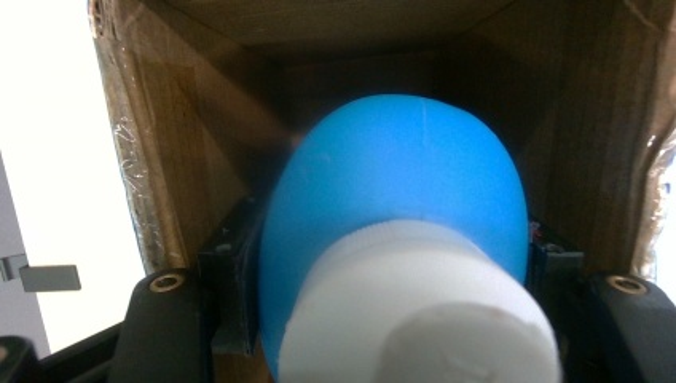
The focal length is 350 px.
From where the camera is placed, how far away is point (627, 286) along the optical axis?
0.063m

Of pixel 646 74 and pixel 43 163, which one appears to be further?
pixel 43 163

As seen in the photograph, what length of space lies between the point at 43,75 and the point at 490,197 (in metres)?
0.300

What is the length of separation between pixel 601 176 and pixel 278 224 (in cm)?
6.7

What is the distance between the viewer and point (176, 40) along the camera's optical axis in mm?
77

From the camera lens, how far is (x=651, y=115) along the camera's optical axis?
0.207 ft

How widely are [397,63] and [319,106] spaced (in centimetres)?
5.7

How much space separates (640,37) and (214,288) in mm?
95

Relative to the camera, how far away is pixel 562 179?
0.074 metres

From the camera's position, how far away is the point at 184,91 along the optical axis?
8.1cm

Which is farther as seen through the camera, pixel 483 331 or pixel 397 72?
pixel 397 72

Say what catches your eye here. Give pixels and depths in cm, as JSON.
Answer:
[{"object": "cardboard box", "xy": [174, 150], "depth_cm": 7.5}]

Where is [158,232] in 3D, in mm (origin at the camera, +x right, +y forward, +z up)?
(-36, 69, -8)

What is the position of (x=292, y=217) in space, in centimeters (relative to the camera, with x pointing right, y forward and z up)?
(-1.0, 7.6, -0.6)

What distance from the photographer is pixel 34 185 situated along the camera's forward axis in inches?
10.20

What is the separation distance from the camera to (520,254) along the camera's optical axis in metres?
0.078

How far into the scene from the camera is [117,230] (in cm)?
26.3

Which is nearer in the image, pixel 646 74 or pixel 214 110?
pixel 646 74
